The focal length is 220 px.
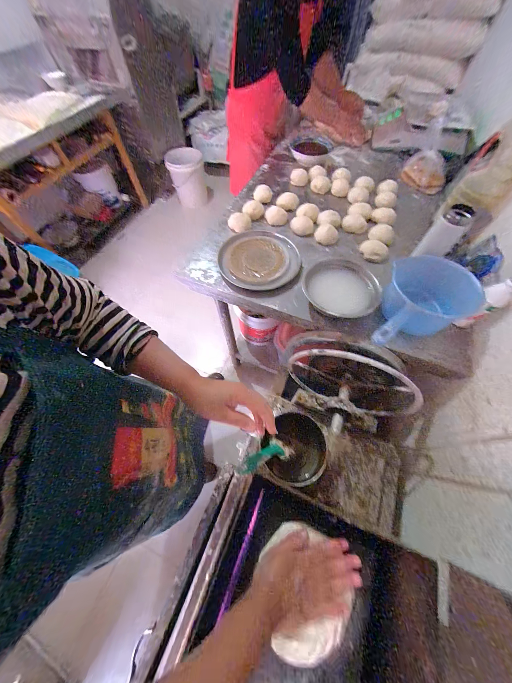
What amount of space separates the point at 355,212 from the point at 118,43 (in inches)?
68.02

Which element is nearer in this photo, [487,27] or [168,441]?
[168,441]

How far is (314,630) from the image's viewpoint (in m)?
0.309

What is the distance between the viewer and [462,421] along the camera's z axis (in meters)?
0.483

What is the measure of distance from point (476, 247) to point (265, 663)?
104.4cm

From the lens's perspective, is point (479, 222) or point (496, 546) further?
point (479, 222)

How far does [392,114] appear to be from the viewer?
1.092m

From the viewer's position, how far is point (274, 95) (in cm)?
96.6

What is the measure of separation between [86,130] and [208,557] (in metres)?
2.278

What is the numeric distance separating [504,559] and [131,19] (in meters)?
2.734

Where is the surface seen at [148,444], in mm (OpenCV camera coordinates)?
(-177, 170, 364)

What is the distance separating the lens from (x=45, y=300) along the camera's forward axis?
237mm

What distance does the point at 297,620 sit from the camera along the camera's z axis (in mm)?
315

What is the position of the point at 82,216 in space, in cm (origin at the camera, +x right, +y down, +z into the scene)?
(-140.4, -101.1, 179.0)

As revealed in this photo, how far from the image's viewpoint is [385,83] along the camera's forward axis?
1.676 m

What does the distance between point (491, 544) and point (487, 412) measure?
8.54 inches

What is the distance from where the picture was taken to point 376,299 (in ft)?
1.810

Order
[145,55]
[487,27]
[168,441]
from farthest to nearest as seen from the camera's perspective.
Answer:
[145,55] → [487,27] → [168,441]

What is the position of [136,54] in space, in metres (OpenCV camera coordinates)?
(-0.740, -1.774, 1.368)

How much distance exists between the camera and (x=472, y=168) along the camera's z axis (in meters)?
0.647

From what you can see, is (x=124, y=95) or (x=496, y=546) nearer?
(x=496, y=546)

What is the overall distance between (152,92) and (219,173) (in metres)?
0.703

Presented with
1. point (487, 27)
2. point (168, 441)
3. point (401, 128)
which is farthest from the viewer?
point (487, 27)
